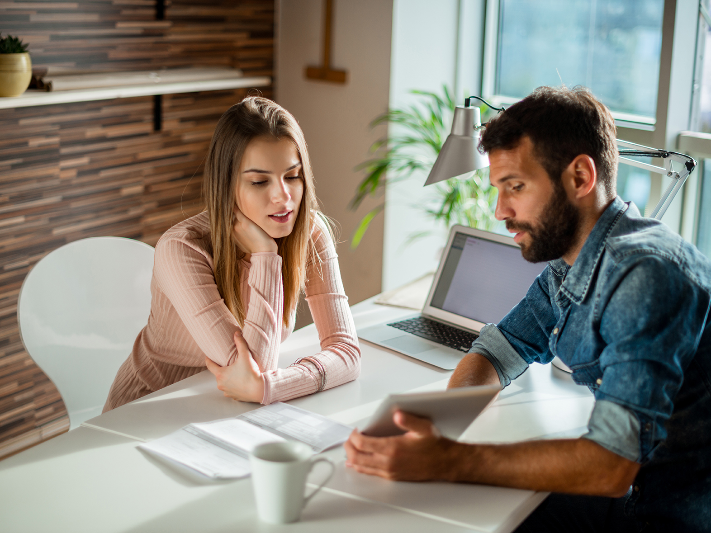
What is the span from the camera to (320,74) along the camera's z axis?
10.1 ft

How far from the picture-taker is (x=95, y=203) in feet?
8.80

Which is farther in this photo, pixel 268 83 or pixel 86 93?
pixel 268 83

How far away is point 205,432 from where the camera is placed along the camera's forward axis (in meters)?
1.30

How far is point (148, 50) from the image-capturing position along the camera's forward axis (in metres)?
2.74

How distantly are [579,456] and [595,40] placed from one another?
211cm

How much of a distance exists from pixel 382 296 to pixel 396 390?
2.10 feet

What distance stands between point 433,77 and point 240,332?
1.89 m

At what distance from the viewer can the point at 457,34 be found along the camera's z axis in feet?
10.1

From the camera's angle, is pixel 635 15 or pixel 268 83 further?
pixel 268 83

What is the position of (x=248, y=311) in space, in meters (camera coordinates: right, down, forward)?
(-0.23, 0.10, 1.55)

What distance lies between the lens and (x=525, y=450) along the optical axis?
1.15 meters

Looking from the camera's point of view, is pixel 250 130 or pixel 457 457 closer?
pixel 457 457

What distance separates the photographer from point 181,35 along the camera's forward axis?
2.85 metres

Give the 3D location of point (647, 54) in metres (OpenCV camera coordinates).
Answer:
(1.08, -0.78, 2.62)

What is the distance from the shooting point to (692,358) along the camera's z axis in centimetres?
118

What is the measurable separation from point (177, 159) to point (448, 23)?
50.4 inches

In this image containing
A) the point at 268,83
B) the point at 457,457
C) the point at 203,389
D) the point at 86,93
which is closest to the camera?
the point at 457,457

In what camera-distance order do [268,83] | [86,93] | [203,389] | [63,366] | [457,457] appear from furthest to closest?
[268,83], [86,93], [63,366], [203,389], [457,457]

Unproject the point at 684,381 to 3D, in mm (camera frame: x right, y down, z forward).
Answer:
(565, 198, 1215)

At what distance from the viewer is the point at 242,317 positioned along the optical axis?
1.66m

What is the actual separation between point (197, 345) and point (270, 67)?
1921 mm

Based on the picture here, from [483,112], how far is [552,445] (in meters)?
2.05
